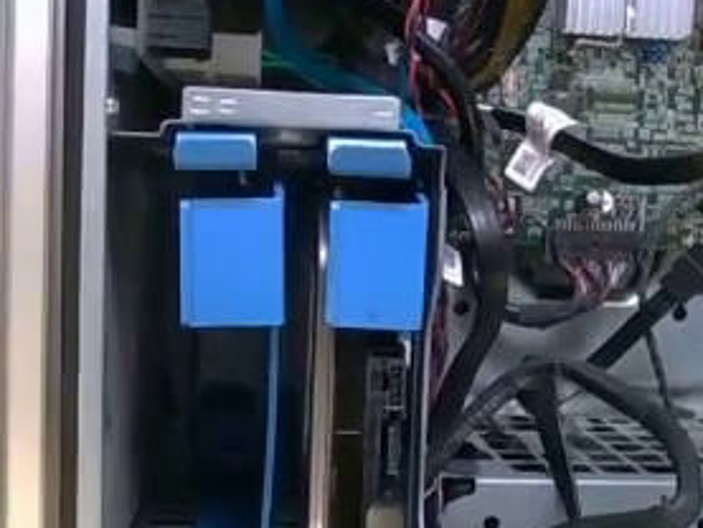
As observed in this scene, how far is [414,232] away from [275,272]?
3.0 centimetres

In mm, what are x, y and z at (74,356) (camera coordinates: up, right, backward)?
(-18, -53, -190)

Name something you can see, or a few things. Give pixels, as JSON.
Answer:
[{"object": "disk drape black wires", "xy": [491, 270]}]

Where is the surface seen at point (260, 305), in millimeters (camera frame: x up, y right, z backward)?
(-9, -19, -204)

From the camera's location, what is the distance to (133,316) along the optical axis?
0.250m

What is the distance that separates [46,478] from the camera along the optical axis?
1.170ft

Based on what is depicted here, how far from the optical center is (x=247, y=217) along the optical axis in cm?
20.3

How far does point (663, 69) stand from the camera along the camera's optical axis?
13.69 inches

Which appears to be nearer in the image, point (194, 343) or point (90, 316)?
point (90, 316)

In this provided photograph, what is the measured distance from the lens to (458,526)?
270 millimetres

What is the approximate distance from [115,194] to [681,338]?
238 millimetres

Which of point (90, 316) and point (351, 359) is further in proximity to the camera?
point (351, 359)

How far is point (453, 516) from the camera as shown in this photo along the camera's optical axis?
0.270m

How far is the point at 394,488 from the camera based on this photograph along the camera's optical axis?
0.702ft

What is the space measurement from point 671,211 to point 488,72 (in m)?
0.101

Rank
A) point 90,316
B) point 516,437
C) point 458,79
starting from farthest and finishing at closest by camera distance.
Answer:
1. point 516,437
2. point 458,79
3. point 90,316

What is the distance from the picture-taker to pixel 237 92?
0.663 ft

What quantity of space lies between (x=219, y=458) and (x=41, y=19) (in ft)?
0.541
